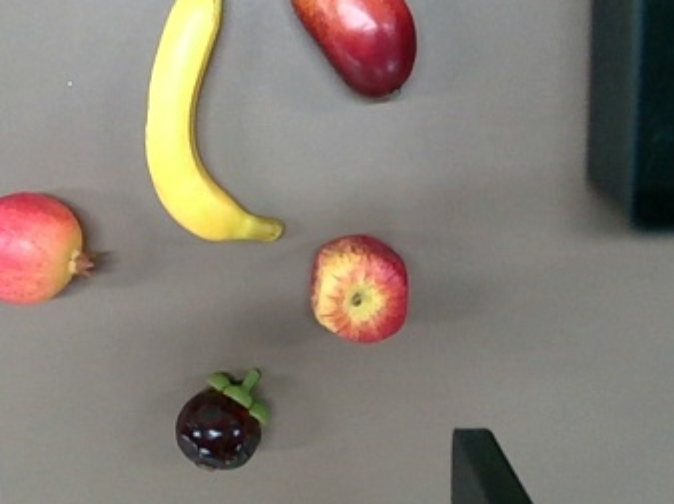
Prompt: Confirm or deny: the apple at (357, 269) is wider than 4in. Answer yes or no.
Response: no

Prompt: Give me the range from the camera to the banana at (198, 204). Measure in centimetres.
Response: 53.5

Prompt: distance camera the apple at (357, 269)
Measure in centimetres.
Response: 50.8

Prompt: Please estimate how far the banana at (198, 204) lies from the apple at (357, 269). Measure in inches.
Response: 4.7

